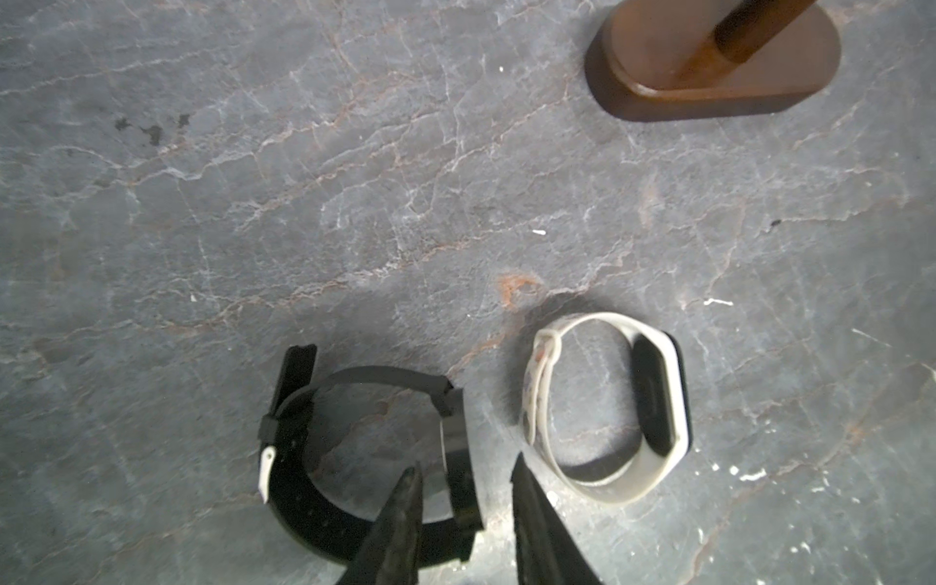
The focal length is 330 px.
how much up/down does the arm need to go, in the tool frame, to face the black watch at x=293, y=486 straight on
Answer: The vertical component of the black watch at x=293, y=486's offset from the gripper axis, in the wrist image, is 1.3 cm down.
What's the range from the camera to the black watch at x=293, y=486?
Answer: Measured from the camera, the black watch at x=293, y=486 is 10.8 cm away.
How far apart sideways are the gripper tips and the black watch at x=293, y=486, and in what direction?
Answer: The sideways correction needed to align the end effector with the black watch at x=293, y=486 is 5.7 cm to the left.
